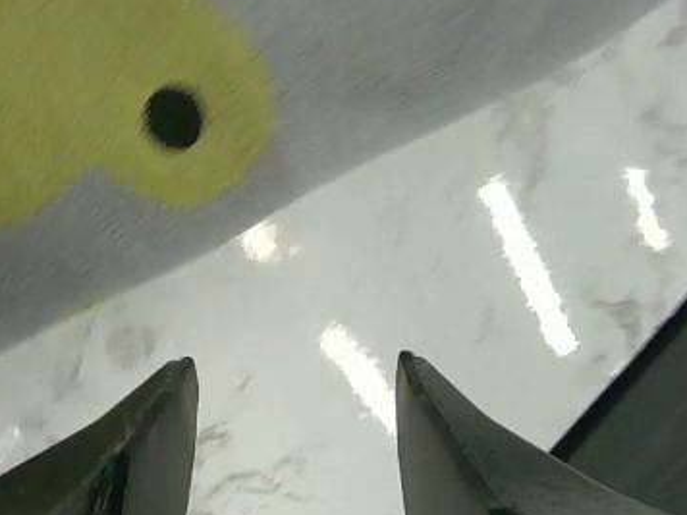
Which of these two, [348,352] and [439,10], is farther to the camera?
[348,352]

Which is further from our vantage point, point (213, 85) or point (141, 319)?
point (141, 319)

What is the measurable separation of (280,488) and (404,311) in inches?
2.70

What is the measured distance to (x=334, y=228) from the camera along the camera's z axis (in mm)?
221

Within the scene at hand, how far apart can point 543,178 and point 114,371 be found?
156mm

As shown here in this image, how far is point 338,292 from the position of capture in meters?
0.227

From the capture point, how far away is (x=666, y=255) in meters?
0.318

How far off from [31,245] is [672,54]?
23.7cm

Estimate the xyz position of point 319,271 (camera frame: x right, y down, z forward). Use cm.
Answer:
(-0.7, 0.4, 22.1)

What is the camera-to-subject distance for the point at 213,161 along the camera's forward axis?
174mm

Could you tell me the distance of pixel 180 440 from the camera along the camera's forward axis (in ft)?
0.417

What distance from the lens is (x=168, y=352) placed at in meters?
0.201

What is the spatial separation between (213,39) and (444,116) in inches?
3.16

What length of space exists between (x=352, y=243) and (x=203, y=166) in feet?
0.213

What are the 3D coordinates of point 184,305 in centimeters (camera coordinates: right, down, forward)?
(-4.3, 1.3, 19.9)

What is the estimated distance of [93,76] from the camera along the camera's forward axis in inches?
6.03

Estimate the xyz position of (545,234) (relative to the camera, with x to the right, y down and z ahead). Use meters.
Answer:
(0.071, -0.008, 0.273)

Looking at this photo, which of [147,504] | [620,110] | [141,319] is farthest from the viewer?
[620,110]

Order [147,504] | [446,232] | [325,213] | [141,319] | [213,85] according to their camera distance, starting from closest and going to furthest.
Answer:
[147,504], [213,85], [141,319], [325,213], [446,232]

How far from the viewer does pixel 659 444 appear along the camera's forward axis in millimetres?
351

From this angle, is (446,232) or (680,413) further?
(680,413)

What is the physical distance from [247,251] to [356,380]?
62 millimetres

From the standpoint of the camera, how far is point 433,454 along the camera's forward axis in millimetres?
110
